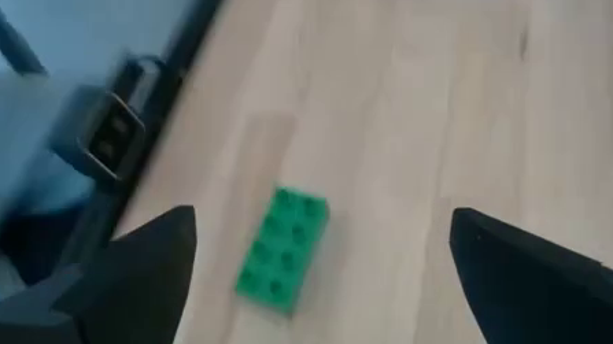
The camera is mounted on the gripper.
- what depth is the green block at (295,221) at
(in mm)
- about 239 mm
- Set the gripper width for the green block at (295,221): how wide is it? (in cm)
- about 3.2 cm
